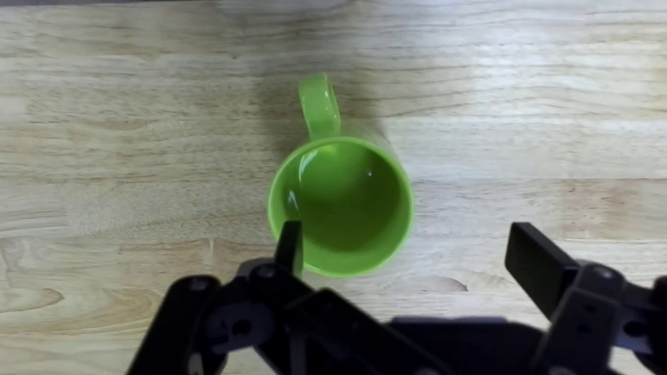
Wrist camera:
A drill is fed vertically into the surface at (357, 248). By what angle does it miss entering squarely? 85°
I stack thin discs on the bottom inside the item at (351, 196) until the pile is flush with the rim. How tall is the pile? 9.1 cm
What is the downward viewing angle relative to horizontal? 74°
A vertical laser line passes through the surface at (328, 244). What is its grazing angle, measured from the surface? 3°
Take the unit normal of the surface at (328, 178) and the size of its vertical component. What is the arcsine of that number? 87°
